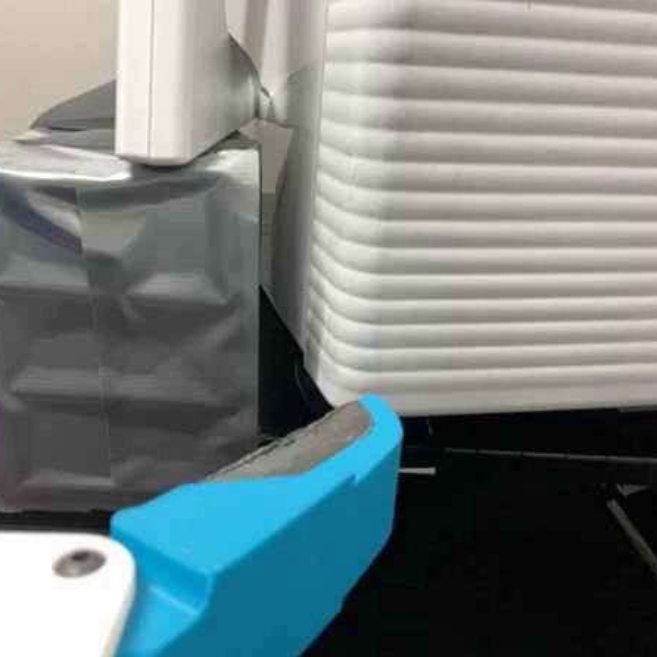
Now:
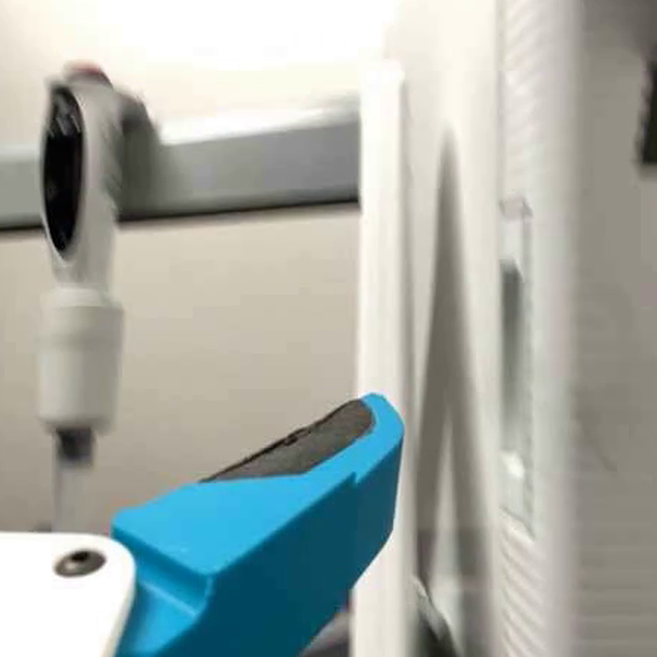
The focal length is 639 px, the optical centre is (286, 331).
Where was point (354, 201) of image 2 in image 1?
out of view
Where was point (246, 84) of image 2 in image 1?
out of view
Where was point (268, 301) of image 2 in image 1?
out of view
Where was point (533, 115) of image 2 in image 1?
out of view
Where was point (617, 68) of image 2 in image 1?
out of view
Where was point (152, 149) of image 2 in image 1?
out of view
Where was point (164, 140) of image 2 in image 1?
out of view
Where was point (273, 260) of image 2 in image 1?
out of view
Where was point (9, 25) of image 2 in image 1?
out of view
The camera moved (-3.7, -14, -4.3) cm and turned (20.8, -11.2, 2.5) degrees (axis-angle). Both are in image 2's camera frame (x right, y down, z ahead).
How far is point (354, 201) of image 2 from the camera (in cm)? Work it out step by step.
In image 1: out of view, so can't triangulate
Depth ~ 28.7 cm
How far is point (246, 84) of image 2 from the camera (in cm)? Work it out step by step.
In image 1: out of view, so can't triangulate
Depth ~ 103.5 cm
